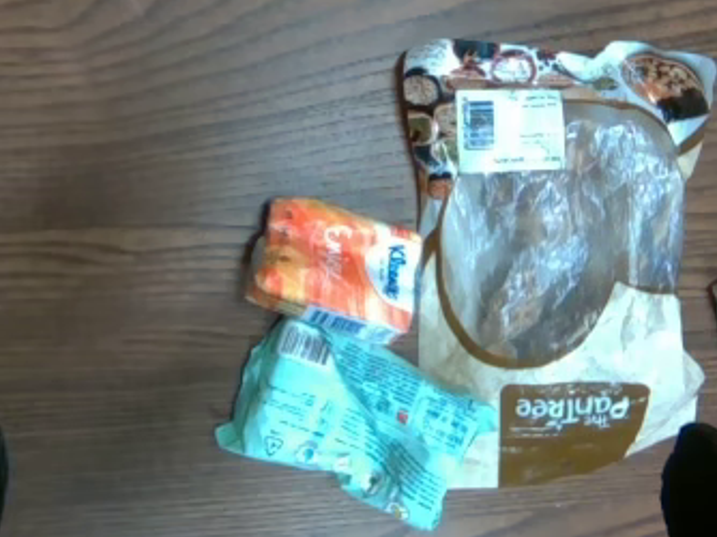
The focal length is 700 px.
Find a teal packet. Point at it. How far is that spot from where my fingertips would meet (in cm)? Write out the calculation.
Where the fingertips would meet: pixel (322, 451), depth ≈ 9.5 cm
Teal packet: pixel (342, 415), depth ≈ 33.6 cm
Ahead = object depth - fingertip depth = 33.6 - 9.5 = 24.1 cm
Right of the fingertips ≈ 0.7 cm
Down from the fingertips ≈ 6.8 cm
Distance = √(ahead² + right² + down²) = √(24.1² + 0.7² + 6.8²) = 25.1 cm
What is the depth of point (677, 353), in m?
0.319
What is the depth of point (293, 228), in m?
0.324
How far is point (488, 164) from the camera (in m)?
0.333
